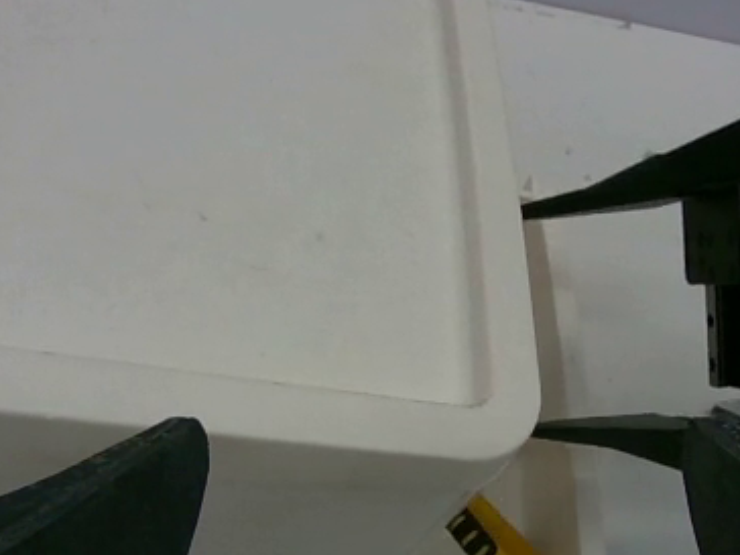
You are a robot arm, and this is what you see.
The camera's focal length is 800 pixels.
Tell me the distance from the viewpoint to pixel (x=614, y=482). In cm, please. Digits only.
47.3
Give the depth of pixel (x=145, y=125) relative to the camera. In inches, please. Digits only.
9.5
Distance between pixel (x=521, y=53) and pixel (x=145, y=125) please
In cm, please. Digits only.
51.6
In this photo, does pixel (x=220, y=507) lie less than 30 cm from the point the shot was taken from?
Yep
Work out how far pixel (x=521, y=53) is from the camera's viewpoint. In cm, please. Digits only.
69.5
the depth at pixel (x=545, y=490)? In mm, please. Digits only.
425
